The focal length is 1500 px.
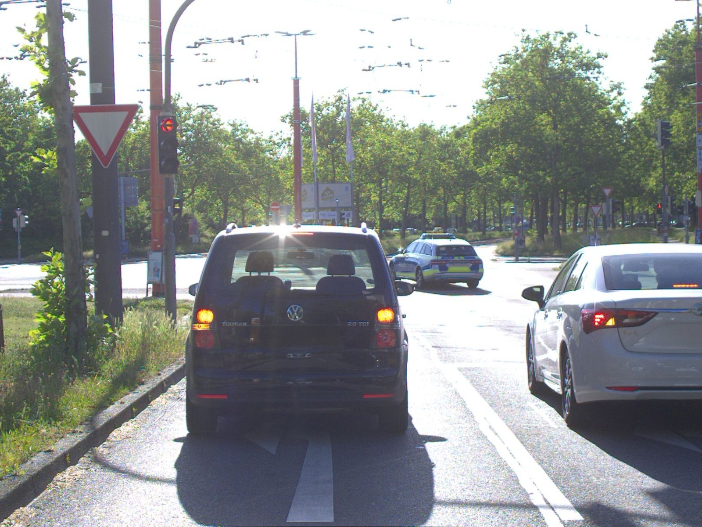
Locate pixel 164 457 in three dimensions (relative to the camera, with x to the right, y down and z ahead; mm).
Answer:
(-1321, 1365, 10640)

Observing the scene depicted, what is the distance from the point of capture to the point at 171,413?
1323 cm

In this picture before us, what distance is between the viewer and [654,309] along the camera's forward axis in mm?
11249

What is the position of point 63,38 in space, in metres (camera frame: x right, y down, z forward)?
(-2.94, -2.27, 15.29)

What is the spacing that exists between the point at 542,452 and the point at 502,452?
0.99 ft

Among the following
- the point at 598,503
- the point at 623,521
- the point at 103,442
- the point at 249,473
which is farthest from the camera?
the point at 103,442

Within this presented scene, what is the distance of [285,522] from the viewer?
8.10 metres

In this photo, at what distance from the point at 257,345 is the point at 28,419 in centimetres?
173

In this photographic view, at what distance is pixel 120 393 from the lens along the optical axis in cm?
1331

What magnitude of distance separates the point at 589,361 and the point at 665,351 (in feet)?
2.25

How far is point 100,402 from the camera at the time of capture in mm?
12501

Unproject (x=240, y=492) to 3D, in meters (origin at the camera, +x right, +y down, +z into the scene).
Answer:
(-0.67, 1.38, 9.09)

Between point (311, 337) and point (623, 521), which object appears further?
point (311, 337)

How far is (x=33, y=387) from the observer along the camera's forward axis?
12414 mm

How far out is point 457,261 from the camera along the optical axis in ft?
145

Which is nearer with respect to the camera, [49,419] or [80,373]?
[49,419]

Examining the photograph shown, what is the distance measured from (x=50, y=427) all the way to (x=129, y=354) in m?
5.96

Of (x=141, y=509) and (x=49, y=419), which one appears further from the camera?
(x=49, y=419)

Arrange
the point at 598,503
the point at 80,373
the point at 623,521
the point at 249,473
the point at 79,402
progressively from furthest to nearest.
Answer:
the point at 80,373, the point at 79,402, the point at 249,473, the point at 598,503, the point at 623,521

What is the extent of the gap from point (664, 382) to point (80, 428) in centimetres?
431

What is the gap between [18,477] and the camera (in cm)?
878

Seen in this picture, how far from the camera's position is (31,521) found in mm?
8080

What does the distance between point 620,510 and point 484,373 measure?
340 inches
